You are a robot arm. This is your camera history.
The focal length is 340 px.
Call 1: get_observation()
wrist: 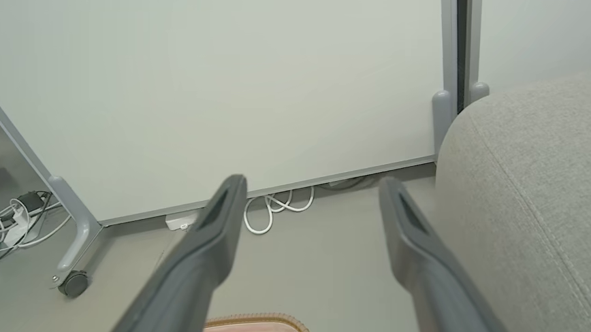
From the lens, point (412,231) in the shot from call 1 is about 0.082 m away.
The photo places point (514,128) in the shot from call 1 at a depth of 0.351 m.
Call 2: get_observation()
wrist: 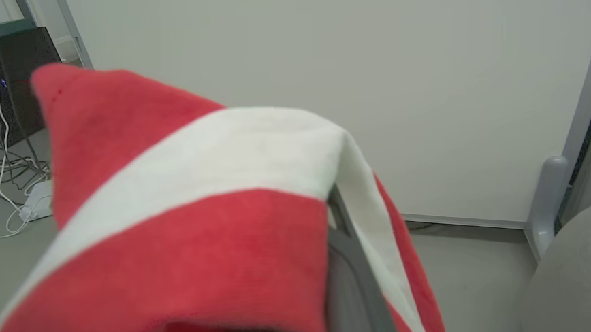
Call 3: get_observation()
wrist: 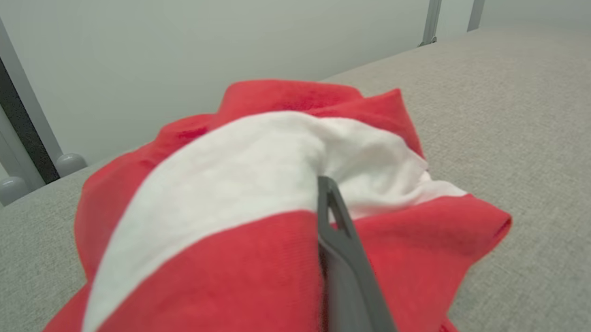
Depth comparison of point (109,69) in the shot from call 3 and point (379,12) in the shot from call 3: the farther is point (379,12) in the shot from call 3.
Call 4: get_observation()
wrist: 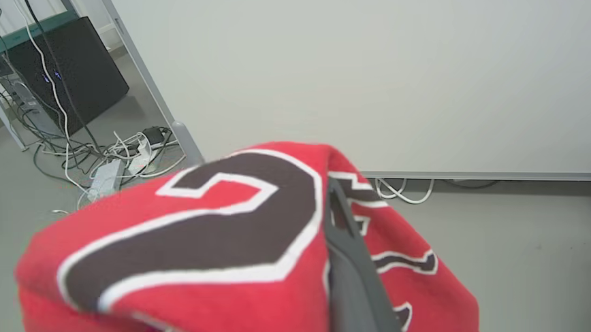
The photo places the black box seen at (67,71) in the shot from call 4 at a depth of 1.684 m.
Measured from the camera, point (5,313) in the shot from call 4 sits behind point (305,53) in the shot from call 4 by 0.224 m.
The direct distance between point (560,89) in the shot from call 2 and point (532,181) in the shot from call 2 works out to 0.187 m.
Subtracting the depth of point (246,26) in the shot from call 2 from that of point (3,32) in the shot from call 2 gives 0.876 m.
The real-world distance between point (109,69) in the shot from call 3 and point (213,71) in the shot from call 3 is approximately 0.169 m.
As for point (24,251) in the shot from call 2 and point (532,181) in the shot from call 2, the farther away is point (24,251) in the shot from call 2.
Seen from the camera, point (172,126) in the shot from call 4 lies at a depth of 0.880 m.
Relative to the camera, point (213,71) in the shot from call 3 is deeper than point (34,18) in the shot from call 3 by 0.191 m.
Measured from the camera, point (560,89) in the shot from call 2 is 0.512 m away.
